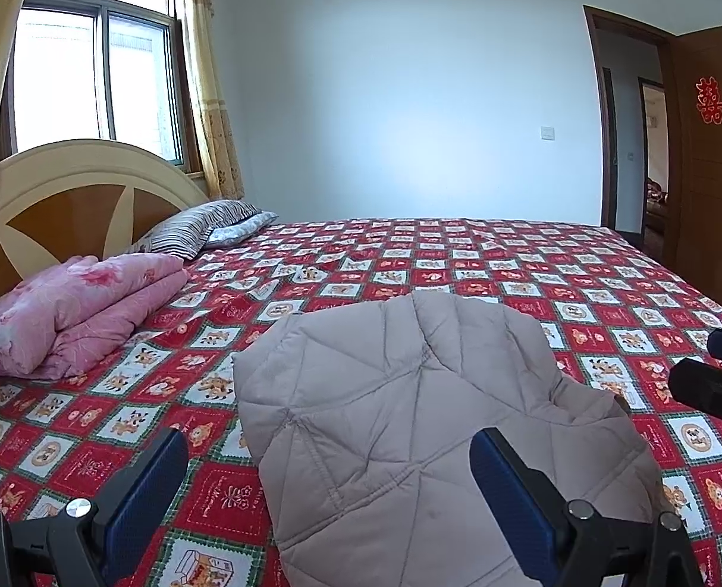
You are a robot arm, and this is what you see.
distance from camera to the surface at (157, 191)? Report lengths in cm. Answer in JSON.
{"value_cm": 140.2}

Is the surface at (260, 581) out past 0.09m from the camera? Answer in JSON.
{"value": true}

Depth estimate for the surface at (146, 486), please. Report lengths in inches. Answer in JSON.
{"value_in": 2.8}

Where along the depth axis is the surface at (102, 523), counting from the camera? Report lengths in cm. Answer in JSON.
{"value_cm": 5.1}

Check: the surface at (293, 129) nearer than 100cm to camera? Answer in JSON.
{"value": false}

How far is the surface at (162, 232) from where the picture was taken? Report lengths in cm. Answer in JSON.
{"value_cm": 120.4}

